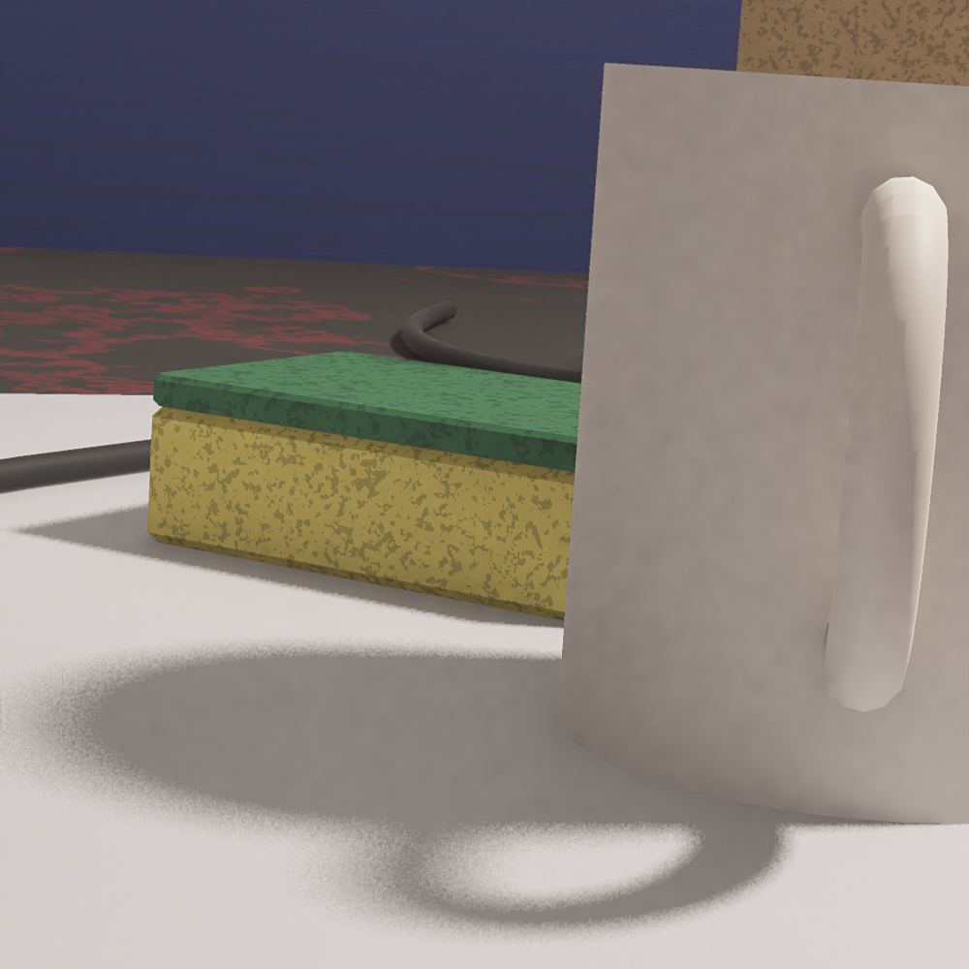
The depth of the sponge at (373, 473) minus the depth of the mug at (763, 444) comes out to 0.122 m.
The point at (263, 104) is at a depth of 1.106 m.
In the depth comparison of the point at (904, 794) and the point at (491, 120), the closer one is the point at (904, 794).
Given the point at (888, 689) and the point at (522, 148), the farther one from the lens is the point at (522, 148).
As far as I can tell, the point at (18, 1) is 1.074 m from the camera.
